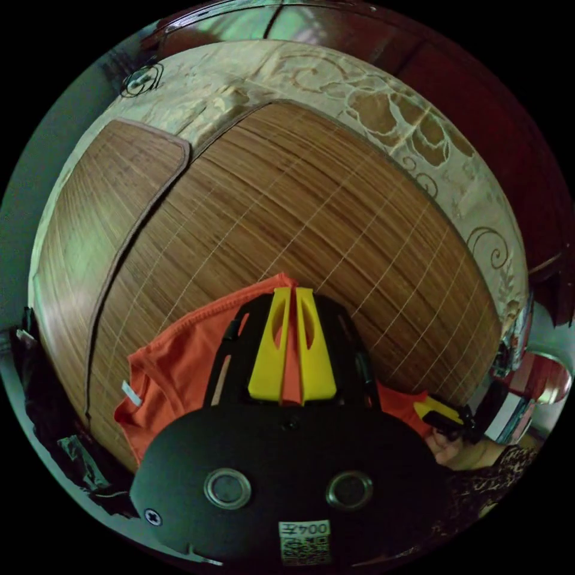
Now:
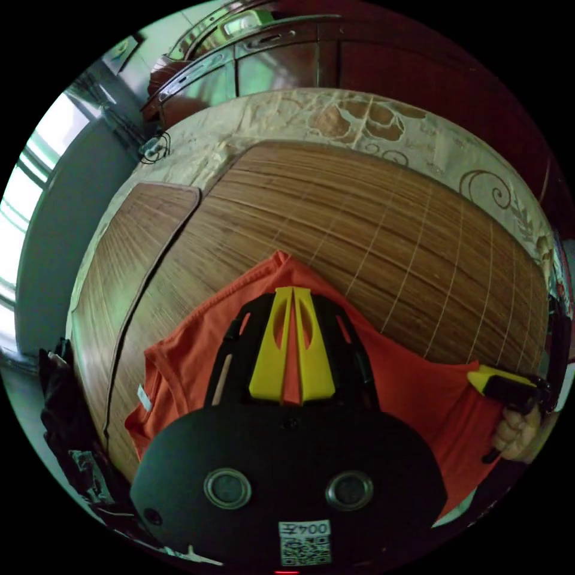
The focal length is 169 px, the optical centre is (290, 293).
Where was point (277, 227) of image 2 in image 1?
[289, 233]
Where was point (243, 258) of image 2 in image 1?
[246, 263]
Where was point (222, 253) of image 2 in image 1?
[219, 249]
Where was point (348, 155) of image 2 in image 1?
[383, 162]
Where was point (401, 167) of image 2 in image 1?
[429, 198]
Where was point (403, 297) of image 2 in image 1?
[389, 333]
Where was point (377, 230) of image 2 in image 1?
[389, 267]
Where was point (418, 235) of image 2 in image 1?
[419, 280]
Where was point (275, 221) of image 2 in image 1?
[288, 225]
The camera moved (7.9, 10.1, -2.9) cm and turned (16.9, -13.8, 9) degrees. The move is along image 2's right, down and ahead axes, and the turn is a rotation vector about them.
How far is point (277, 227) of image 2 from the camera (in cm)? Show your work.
Same point in image 1: (289, 233)
Lens distortion: small
Corrected for the turn = (289, 233) rotated by (-16.9, 13.8, -9) degrees = (324, 282)
Parallax in y = 282 - 227 = 55 px
Pixels from centre = 282 - 293 = -11 px
Depth = (focal length * move down - pixels from centre * move ahead) / parallax = (169 * 10.1 - (-11) * (-2.9)) / 55 = (1706.9 - 31.9) / 55 = 1675 / 55 = 30.5 cm
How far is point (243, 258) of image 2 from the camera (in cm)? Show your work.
Same point in image 1: (246, 263)
Lens distortion: small
Corrected for the turn = (246, 263) rotated by (-16.9, 13.8, -9) degrees = (288, 317)
Parallax in y = 317 - 258 = 59 px
Pixels from centre = 317 - 293 = 24 px
Depth = (focal length * move down - pixels from centre * move ahead) / parallax = (169 * 10.1 - 24 * (-2.9)) / 59 = (1706.9 - (-69.6)) / 59 = 1776.5 / 59 = 30.1 cm
